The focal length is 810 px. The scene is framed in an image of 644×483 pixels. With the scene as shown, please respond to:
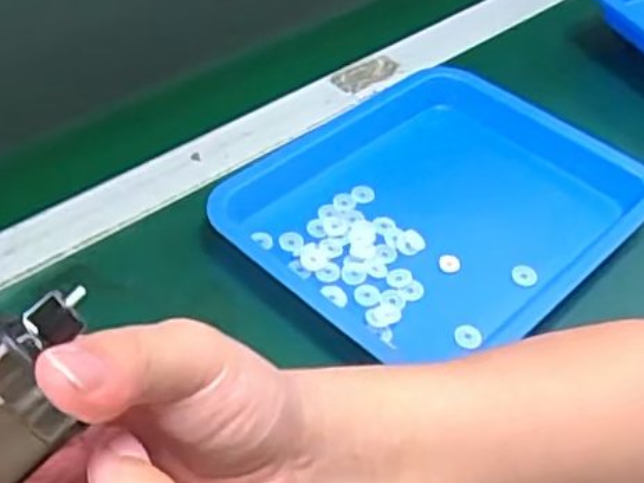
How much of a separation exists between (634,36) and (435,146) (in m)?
0.266

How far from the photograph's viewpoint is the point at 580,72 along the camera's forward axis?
77.9cm

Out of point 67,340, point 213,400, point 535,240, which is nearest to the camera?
point 67,340

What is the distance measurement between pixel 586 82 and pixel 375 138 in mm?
242

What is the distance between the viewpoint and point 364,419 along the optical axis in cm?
30.4

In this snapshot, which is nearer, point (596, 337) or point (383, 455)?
point (383, 455)

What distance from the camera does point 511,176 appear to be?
639 mm

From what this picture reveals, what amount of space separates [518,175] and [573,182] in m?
0.042

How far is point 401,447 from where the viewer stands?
31.4 cm

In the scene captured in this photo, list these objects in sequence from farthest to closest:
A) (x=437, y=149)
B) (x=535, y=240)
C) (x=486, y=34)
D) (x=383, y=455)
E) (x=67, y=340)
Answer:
(x=486, y=34) > (x=437, y=149) > (x=535, y=240) > (x=383, y=455) > (x=67, y=340)

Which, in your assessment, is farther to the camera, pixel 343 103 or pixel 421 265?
pixel 343 103

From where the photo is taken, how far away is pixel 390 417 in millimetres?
313

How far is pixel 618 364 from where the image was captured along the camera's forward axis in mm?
379

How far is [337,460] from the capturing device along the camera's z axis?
0.962 ft

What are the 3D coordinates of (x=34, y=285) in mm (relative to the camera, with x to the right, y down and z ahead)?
(-188, 29, 520)

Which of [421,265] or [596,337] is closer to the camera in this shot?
[596,337]

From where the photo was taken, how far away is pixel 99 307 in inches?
20.20

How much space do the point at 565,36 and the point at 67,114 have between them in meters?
0.850

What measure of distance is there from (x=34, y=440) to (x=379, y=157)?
1.553ft

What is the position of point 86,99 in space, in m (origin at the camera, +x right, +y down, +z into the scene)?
(-0.394, -0.239, 1.344)

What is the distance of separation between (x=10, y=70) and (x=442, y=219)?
80.0cm

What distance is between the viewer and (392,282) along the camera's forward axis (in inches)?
21.53

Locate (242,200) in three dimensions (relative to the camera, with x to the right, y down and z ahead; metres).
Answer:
(-0.057, -0.029, 0.578)
